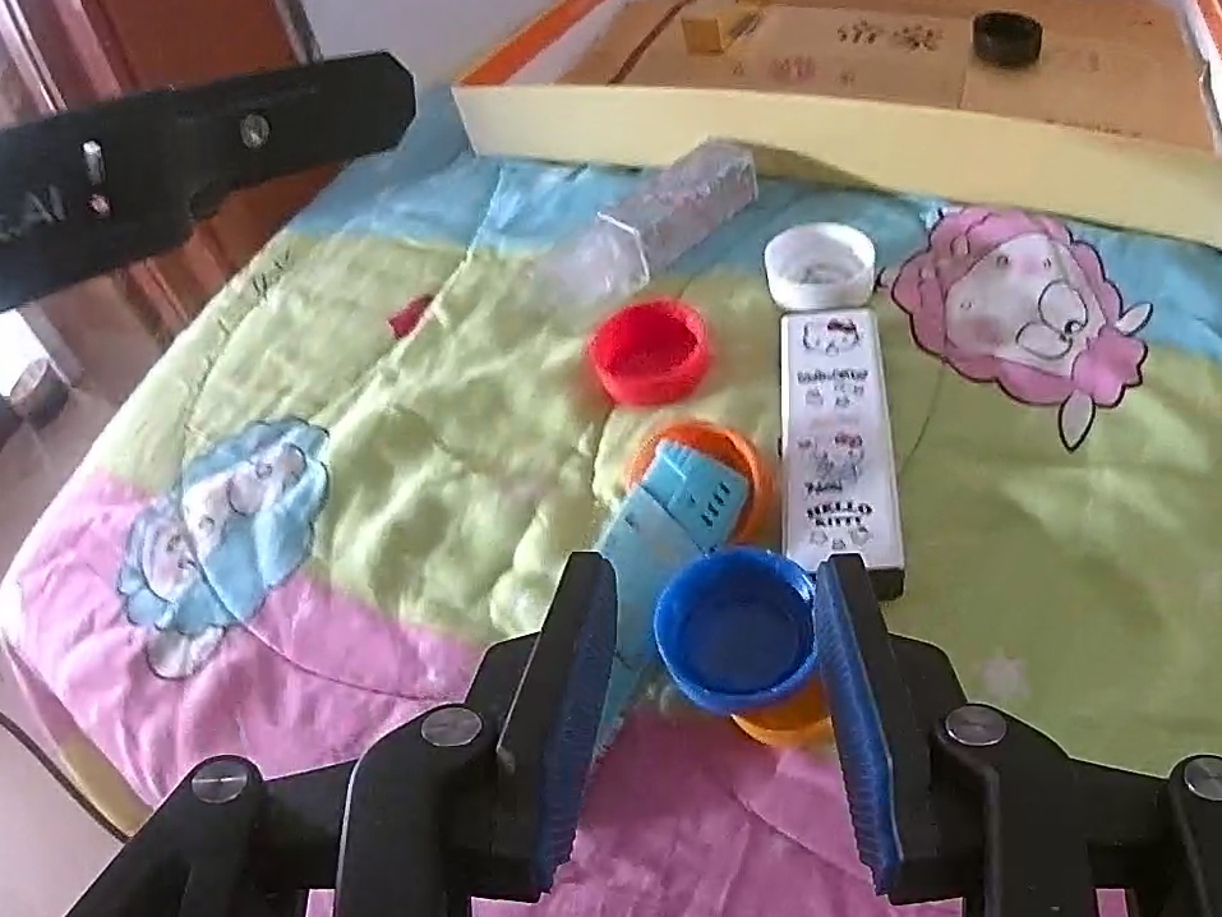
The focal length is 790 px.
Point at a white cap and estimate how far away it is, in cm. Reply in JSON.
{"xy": [820, 265], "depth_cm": 21.9}
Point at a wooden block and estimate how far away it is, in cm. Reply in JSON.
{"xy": [724, 22], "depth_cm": 32.8}
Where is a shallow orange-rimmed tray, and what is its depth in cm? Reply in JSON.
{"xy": [865, 137], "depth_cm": 24.0}
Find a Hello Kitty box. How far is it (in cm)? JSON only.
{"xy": [842, 437], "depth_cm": 17.5}
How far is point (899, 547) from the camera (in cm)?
15.4
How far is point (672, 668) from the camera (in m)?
0.131
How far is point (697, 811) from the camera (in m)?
0.131
